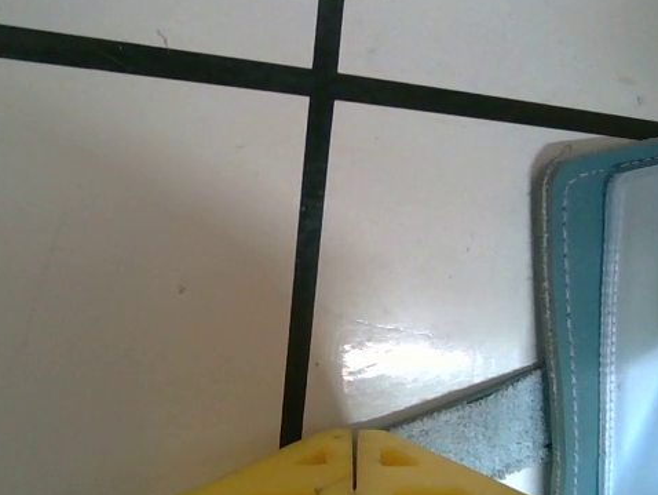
Prompt: Please give distance of the surface at (x=605, y=268) from the surface at (x=558, y=152). Answer in m.
Response: 0.024

Prompt: Report the depth value at the surface at (x=253, y=295). Answer in m.
Response: 0.086

Prompt: Looking at this photo, what's the depth of the surface at (x=113, y=435), in m?
Response: 0.084

Prompt: How far from the camera would you say the surface at (x=558, y=152) is, in m?
Response: 0.099

